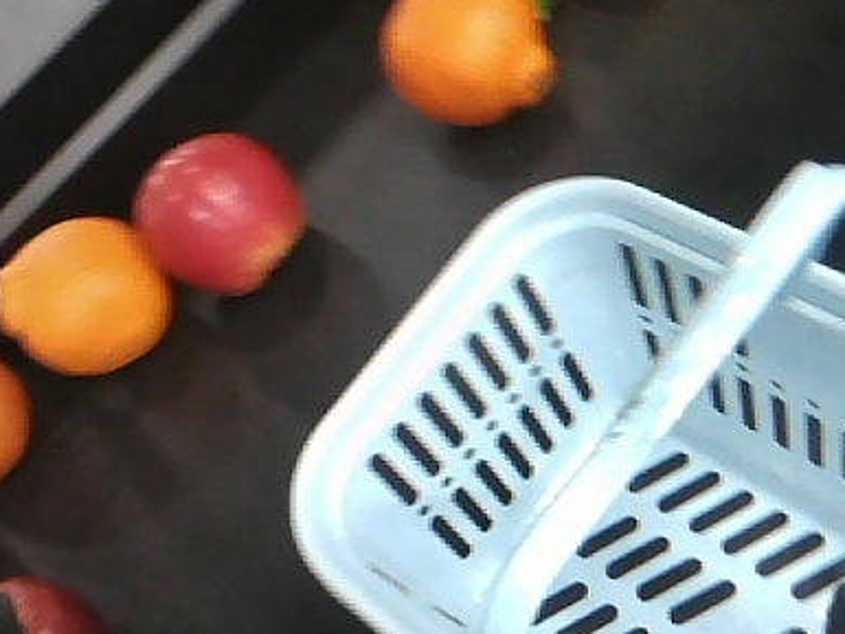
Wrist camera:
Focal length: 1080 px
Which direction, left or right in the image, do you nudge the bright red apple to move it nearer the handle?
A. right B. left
A
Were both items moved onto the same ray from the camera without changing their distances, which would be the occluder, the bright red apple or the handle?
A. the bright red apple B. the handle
B
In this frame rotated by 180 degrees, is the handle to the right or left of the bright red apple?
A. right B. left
B
